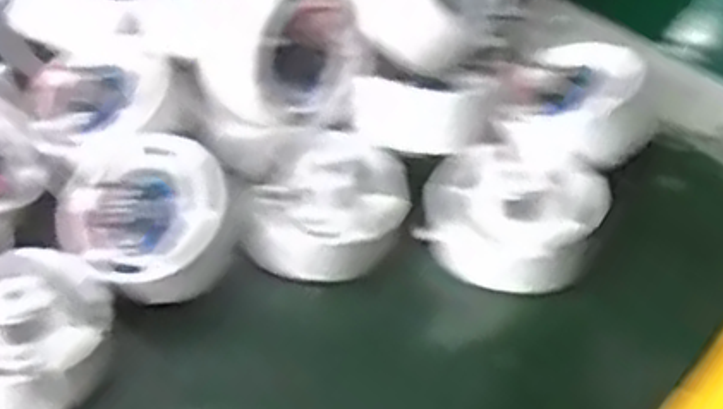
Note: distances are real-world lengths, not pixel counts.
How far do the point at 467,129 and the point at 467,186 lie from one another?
2.7cm

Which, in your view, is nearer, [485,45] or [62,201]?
[62,201]

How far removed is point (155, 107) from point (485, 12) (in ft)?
0.488

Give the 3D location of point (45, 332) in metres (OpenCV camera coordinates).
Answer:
(-0.102, 0.041, 0.374)

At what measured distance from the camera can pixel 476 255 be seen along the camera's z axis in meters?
0.423

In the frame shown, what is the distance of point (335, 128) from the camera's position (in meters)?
0.435

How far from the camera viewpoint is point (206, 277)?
404 mm

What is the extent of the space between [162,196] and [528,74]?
15.6 cm

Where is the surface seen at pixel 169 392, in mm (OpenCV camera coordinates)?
(-65, 63, 392)

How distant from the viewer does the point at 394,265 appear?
43.3cm

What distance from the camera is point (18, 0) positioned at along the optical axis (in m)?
0.468

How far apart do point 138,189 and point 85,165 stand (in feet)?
0.079

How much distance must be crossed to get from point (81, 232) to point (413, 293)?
12.0cm

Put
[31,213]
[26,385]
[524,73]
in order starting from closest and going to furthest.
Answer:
1. [26,385]
2. [31,213]
3. [524,73]

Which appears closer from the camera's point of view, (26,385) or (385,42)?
(26,385)

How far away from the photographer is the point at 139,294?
38.8 cm

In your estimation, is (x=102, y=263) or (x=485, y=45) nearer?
(x=102, y=263)

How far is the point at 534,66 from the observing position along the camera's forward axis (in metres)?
0.467

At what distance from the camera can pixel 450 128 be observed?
0.438 meters

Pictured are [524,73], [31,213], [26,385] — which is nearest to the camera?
[26,385]

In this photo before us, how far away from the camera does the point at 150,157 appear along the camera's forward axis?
0.401m

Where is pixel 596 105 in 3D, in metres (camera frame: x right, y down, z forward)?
(0.086, -0.036, 0.433)

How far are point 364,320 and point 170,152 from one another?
0.294ft
